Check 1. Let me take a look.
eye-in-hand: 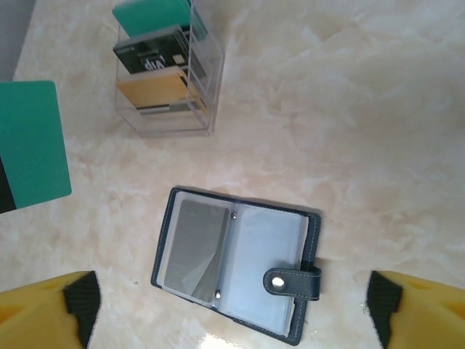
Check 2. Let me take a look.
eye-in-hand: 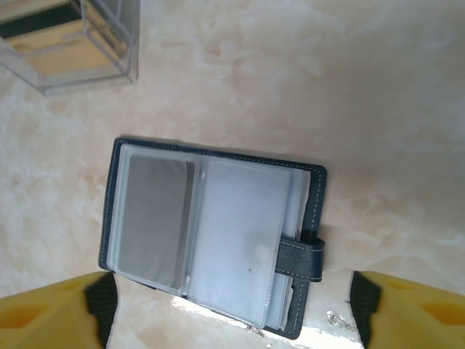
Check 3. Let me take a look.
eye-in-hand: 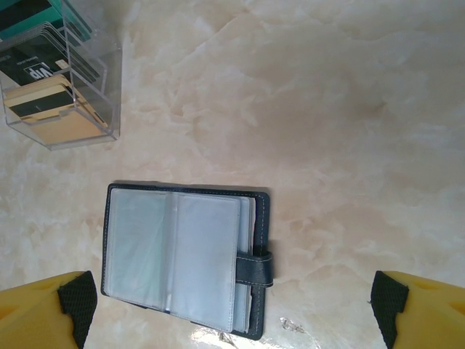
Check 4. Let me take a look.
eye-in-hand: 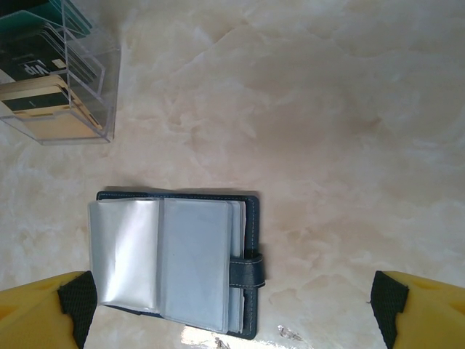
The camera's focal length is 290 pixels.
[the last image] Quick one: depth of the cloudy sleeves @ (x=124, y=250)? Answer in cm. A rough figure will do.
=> The z-distance from the camera to the cloudy sleeves @ (x=124, y=250) is 24 centimetres.
